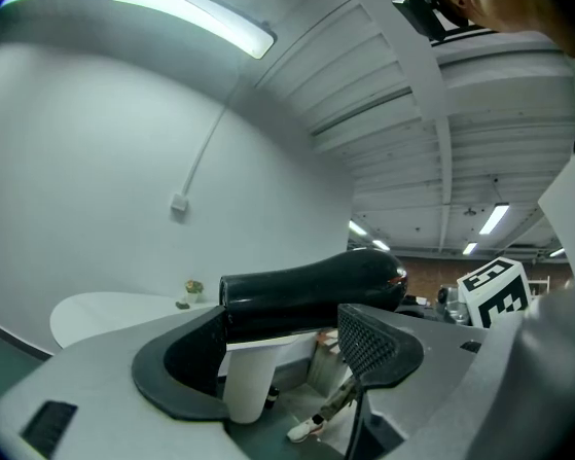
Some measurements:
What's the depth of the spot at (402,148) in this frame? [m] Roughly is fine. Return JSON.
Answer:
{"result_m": 1.41}
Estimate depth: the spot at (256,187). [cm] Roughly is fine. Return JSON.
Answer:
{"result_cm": 115}
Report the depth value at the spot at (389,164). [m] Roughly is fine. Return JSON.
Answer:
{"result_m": 1.72}
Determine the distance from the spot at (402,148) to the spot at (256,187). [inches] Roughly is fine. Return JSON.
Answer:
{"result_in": 65}
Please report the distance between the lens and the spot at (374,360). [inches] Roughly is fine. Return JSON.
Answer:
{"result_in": 2}
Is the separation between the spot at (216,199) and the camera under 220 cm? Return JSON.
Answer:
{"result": true}
